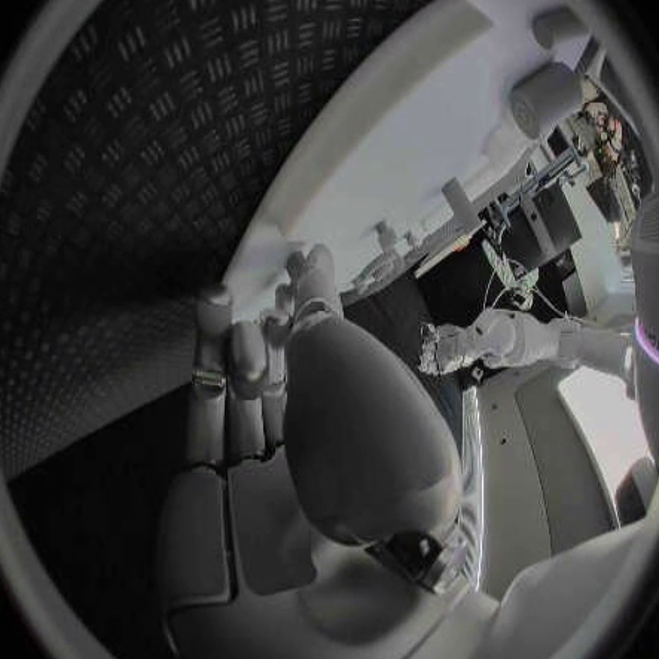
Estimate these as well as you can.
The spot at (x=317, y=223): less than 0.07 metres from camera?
nope
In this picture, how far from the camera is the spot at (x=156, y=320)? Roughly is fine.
I'd estimate 0.09 metres.
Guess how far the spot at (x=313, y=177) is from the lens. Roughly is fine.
Approximately 0.07 metres.
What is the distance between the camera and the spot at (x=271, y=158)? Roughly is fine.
The spot at (x=271, y=158) sits about 0.07 metres away.
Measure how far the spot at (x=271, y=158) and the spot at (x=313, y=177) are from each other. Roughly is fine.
Estimated: 0.02 metres.
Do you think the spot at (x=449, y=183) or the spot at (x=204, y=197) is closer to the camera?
The spot at (x=204, y=197), it seems.
